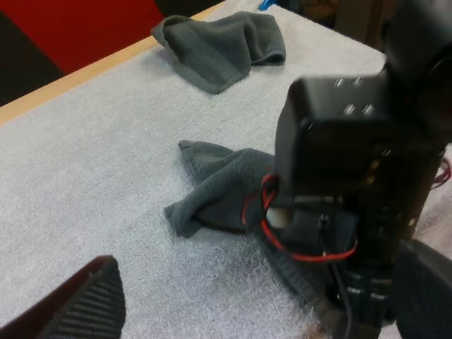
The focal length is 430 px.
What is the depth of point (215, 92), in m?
0.643
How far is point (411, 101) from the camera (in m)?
0.204
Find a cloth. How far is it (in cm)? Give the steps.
Location: (212, 54)
Endpoints: (171, 56), (285, 49)
Apparent span = sqrt((285 - 171)^2 + (56 - 49)^2) = 114 px
True span ≈ 18.1 cm
Distance = focal length * true span / apparent span = 430 * 18.1 / 114 = 68.3 cm
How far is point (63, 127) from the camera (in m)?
0.594
